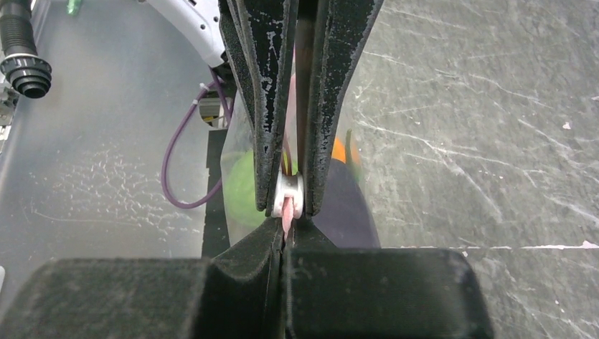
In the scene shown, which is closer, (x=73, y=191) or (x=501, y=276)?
(x=501, y=276)

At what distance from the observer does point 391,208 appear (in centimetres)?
45.4

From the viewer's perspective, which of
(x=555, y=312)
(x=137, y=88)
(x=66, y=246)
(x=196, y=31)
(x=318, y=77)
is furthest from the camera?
(x=137, y=88)

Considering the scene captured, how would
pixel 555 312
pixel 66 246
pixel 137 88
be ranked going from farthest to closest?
1. pixel 137 88
2. pixel 66 246
3. pixel 555 312

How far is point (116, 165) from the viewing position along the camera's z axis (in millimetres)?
518

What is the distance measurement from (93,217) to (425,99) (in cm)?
56.5

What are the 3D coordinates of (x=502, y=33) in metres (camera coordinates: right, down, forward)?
(0.350, -0.235, 0.525)

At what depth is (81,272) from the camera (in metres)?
0.033

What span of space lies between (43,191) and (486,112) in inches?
28.90

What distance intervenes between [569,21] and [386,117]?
0.365 meters

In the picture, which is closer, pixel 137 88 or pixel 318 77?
pixel 318 77

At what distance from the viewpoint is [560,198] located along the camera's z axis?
0.434 metres

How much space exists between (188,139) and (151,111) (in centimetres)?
9.3

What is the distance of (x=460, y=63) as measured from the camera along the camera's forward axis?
0.516 meters

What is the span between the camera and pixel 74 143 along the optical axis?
54.1 cm

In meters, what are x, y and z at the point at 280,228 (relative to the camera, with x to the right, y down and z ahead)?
(-0.006, 0.020, 0.105)

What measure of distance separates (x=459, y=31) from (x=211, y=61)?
42.9cm

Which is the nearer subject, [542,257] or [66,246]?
[542,257]

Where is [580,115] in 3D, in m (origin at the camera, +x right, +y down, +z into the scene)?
(0.433, -0.083, 0.467)

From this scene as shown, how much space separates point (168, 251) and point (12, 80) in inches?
16.03

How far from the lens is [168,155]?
0.512 meters

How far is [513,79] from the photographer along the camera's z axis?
0.497 meters

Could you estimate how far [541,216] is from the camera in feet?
1.409
